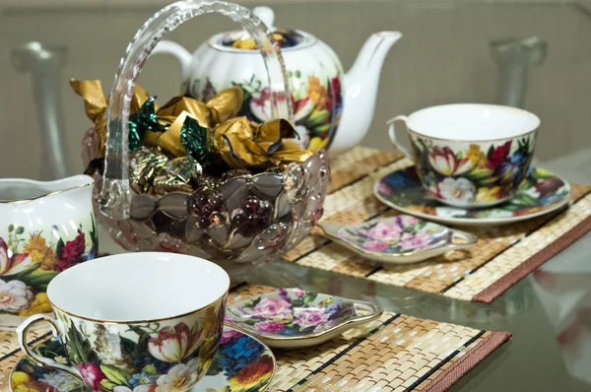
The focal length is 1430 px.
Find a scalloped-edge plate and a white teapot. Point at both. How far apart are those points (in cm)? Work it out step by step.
Scalloped-edge plate: pixel (298, 316), depth ≈ 96.7 cm
White teapot: pixel (304, 74), depth ≈ 120.9 cm
Difference across the image ≈ 18.5 cm
Depth difference = 120.9 - 96.7 = 24.2 cm
Distance = √(difference across the image² + depth difference²) = √(18.5² + 24.2²) = 30.5 cm
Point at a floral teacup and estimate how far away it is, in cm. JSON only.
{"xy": [471, 151], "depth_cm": 114.2}
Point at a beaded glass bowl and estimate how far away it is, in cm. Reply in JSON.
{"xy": [230, 216], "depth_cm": 99.6}
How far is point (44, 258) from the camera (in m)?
0.956
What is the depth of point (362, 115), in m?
1.272
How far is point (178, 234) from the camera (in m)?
1.008
